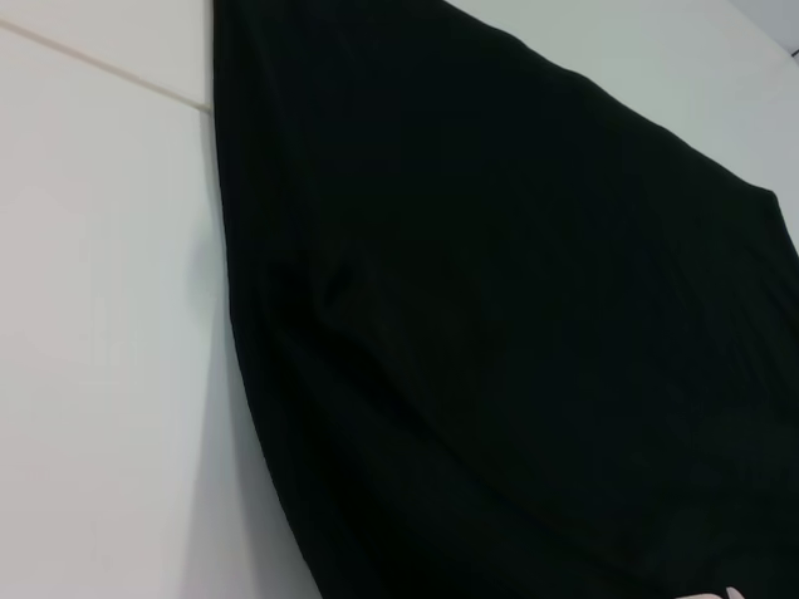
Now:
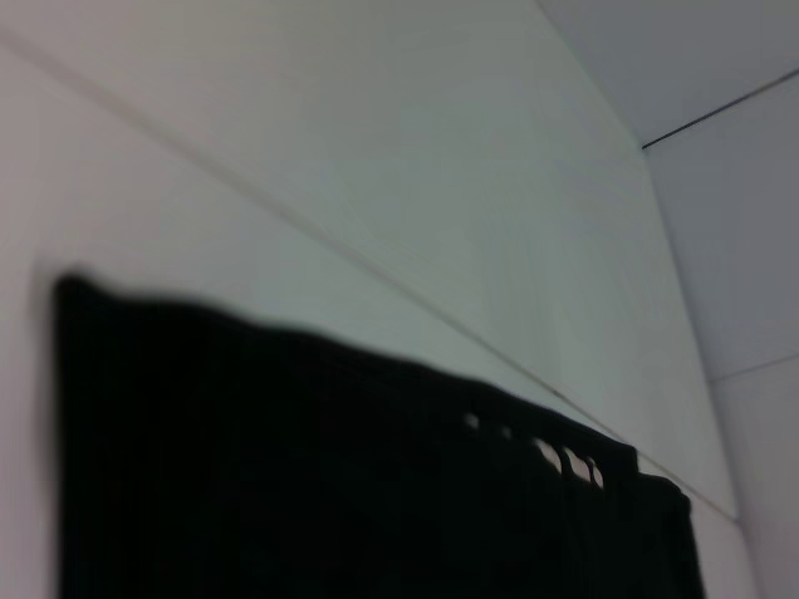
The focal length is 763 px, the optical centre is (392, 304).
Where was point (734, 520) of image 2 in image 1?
out of view
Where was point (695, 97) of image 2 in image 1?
out of view
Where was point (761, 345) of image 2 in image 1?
out of view
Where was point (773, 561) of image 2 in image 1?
out of view
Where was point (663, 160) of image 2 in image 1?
out of view
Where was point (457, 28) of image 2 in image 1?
out of view
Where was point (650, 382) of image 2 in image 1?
out of view
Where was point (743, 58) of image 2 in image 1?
out of view
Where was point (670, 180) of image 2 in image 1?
out of view
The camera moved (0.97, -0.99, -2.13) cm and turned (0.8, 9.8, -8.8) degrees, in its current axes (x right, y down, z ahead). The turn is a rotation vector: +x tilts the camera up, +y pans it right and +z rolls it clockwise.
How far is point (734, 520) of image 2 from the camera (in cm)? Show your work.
In image 1: out of view, so can't triangulate
Depth ≈ 76.3 cm
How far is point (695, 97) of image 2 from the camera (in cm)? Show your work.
In image 1: out of view, so can't triangulate
Depth ≈ 107.1 cm
